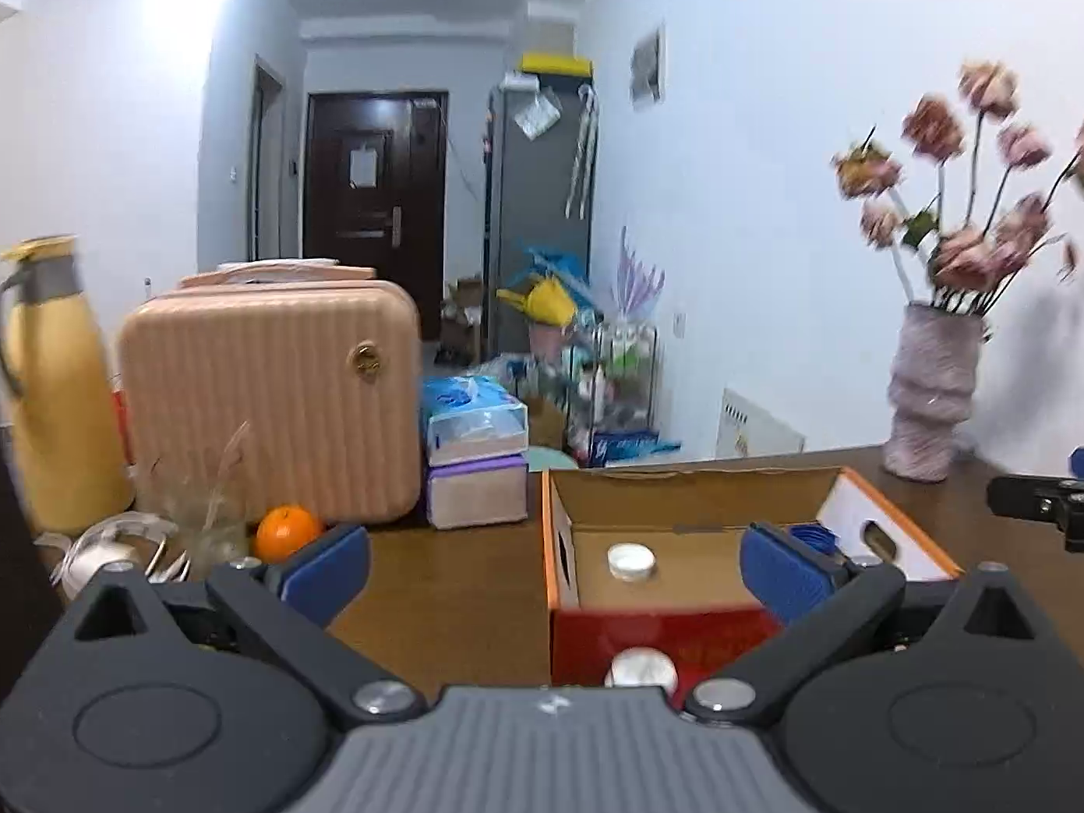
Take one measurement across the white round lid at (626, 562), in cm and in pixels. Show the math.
Physical size ≈ 4.6 cm
Endpoints: (606, 562), (657, 562)
Size in the image = 657 - 606 = 51 px
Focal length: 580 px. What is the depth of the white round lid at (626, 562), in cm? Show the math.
Distance = focal length × physical size / size in the image = 580 × 4.6 / 51 = 52.3 cm
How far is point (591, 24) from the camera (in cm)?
295.0
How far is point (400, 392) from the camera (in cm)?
52.2
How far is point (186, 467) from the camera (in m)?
0.451
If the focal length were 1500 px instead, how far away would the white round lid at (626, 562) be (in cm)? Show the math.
Distance = focal length × physical size / size in the image = 1500 × 4.6 / 51 = 135.3 cm
